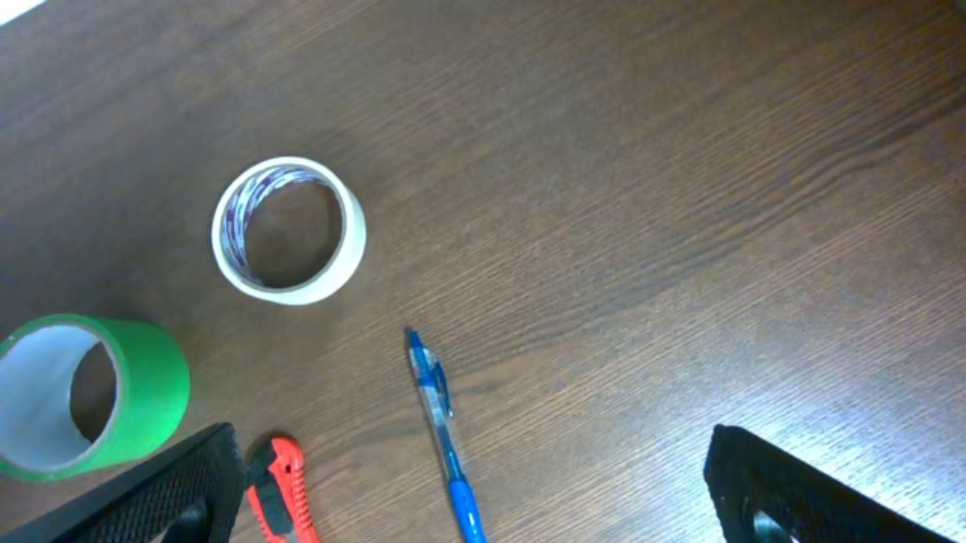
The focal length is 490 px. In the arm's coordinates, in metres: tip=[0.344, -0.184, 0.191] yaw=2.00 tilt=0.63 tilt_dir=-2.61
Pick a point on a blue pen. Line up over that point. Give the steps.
Blue pen: pixel (427, 368)
Going straight down, the gripper lands at: (504, 396)
Error right in the image ≈ -0.046 m
Error up in the image ≈ 0.015 m
Image right, in the arm's axes = (cos(yaw), sin(yaw)) = (cos(2.00), sin(2.00)) = (-0.416, 0.909)
Image up, in the arm's axes = (-sin(yaw), cos(yaw)) = (-0.909, -0.416)
Move = error right · image right + error up · image up = -0.046 · (-0.416, 0.909) + 0.015 · (-0.909, -0.416) = (0.006, -0.048) m
Target = tip + move = (0.344, -0.184) + (0.006, -0.048) = (0.350, -0.232) m
Length of the move = √(0.006² + (-0.048)²) = 0.048 m
Lined up before the move (within 0.02 m)? 0.048 ≥ 0.02, so no
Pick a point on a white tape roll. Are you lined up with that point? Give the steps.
White tape roll: pixel (287, 171)
Going straight down, the gripper lands at: (504, 396)
Error right in the image ≈ -0.139 m
Error up in the image ≈ 0.138 m
Image right, in the arm's axes = (cos(yaw), sin(yaw)) = (cos(2.00), sin(2.00)) = (-0.416, 0.909)
Image up, in the arm's axes = (-sin(yaw), cos(yaw)) = (-0.909, -0.416)
Move = error right · image right + error up · image up = -0.139 · (-0.416, 0.909) + 0.138 · (-0.909, -0.416) = (-0.068, -0.184) m
Target = tip + move = (0.344, -0.184) + (-0.068, -0.184) = (0.276, -0.368) m
Length of the move = √((-0.068)² + (-0.184)²) = 0.196 m
Lined up (within 0.02 m)? 0.196 ≥ 0.02, so no
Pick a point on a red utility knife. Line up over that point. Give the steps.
Red utility knife: pixel (276, 466)
Going straight down, the gripper lands at: (504, 396)
Error right in the image ≈ -0.134 m
Error up in the image ≈ -0.042 m
Image right, in the arm's axes = (cos(yaw), sin(yaw)) = (cos(2.00), sin(2.00)) = (-0.416, 0.909)
Image up, in the arm's axes = (-sin(yaw), cos(yaw)) = (-0.909, -0.416)
Move = error right · image right + error up · image up = -0.134 · (-0.416, 0.909) + (-0.042) · (-0.909, -0.416) = (0.094, -0.104) m
Target = tip + move = (0.344, -0.184) + (0.094, -0.104) = (0.438, -0.288) m
Length of the move = √(0.094² + (-0.104)²) = 0.140 m
Lined up before the move (within 0.02 m)? 0.140 ≥ 0.02, so no
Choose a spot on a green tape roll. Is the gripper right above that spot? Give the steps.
Green tape roll: pixel (49, 453)
Going straight down, the gripper lands at: (504, 396)
Error right in the image ≈ -0.260 m
Error up in the image ≈ -0.035 m
Image right, in the arm's axes = (cos(yaw), sin(yaw)) = (cos(2.00), sin(2.00)) = (-0.416, 0.909)
Image up, in the arm's axes = (-sin(yaw), cos(yaw)) = (-0.909, -0.416)
Move = error right · image right + error up · image up = -0.260 · (-0.416, 0.909) + (-0.035) · (-0.909, -0.416) = (0.140, -0.222) m
Target = tip + move = (0.344, -0.184) + (0.140, -0.222) = (0.484, -0.406) m
Length of the move = √(0.140² + (-0.222)²) = 0.262 m
Lined up (within 0.02 m)? 0.262 ≥ 0.02, so no
